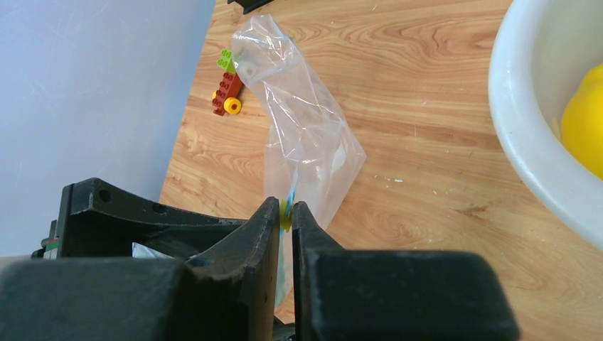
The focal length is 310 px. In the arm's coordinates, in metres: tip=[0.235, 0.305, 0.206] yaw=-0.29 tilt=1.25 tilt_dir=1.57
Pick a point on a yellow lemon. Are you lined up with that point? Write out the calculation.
Yellow lemon: at (583, 115)
Where the gripper would land if it went straight down: (426, 227)
Offset right in the image ≈ 0.119 m
Offset up in the image ≈ 0.050 m
Image right, in the arm's axes = (cos(yaw), sin(yaw)) = (cos(-0.29), sin(-0.29)) = (0.958, -0.286)
Image up, in the arm's axes = (-sin(yaw), cos(yaw)) = (0.286, 0.958)
Move = offset right × image right + offset up × image up = 0.119 × (0.958, -0.286) + 0.050 × (0.286, 0.958) = (0.128, 0.014) m
New position = tip + move = (0.235, 0.305) + (0.128, 0.014) = (0.363, 0.319) m
Distance to move = √(0.128² + 0.014²) = 0.129 m
Lined up (within 0.02 m)? 0.129 ≥ 0.02, so no
